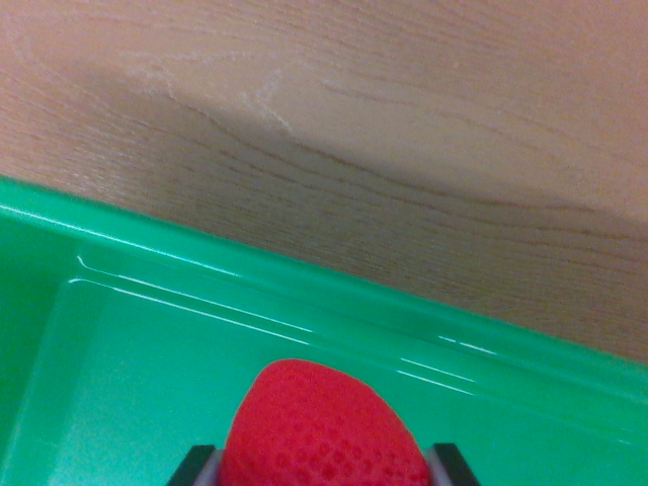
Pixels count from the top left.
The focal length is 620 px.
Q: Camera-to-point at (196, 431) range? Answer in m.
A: 0.316 meters
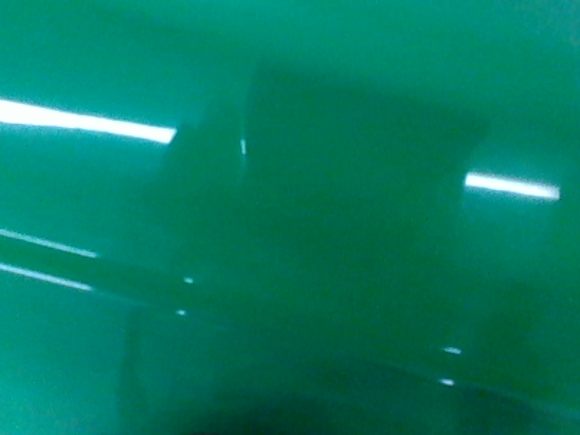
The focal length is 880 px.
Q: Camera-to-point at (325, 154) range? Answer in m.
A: 0.183 meters
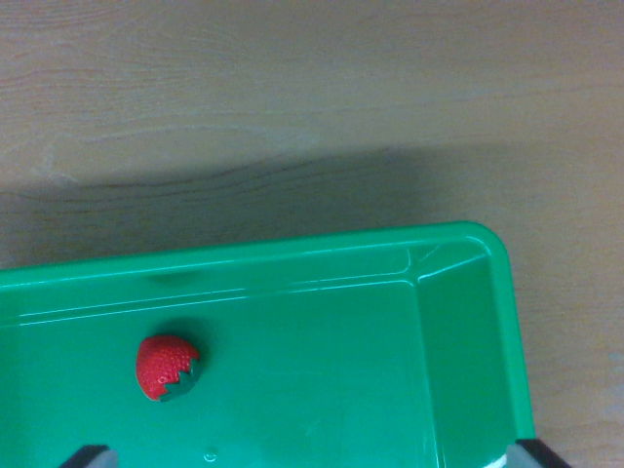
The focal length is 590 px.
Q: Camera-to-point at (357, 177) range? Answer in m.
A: 0.475 meters
